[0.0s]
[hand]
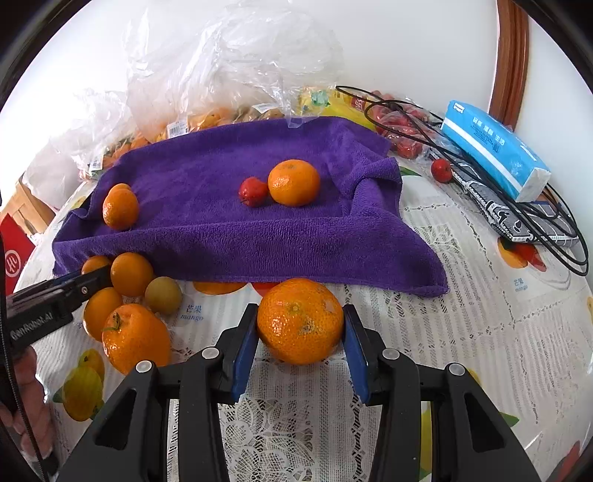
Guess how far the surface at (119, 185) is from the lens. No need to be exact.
19 cm
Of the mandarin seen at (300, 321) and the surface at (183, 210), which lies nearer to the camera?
The mandarin seen at (300, 321)
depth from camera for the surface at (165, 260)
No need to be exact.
14 cm
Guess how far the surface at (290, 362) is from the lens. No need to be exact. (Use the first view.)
10 cm
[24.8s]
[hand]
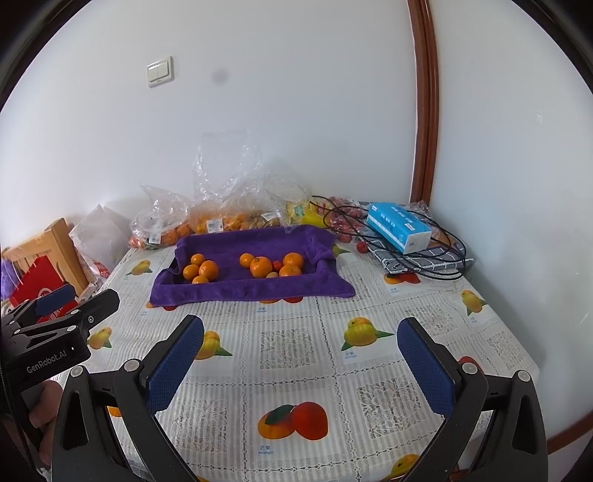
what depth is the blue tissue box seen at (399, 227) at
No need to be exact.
47 cm
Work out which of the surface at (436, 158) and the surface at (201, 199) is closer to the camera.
The surface at (201, 199)
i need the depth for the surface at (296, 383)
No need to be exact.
26 cm
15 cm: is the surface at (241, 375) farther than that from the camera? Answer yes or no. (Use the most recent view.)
Yes
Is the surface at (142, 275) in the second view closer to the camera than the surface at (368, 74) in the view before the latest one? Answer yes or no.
No
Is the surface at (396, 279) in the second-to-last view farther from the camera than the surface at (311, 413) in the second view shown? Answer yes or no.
No
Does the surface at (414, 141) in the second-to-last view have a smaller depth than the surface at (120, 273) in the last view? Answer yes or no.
Yes
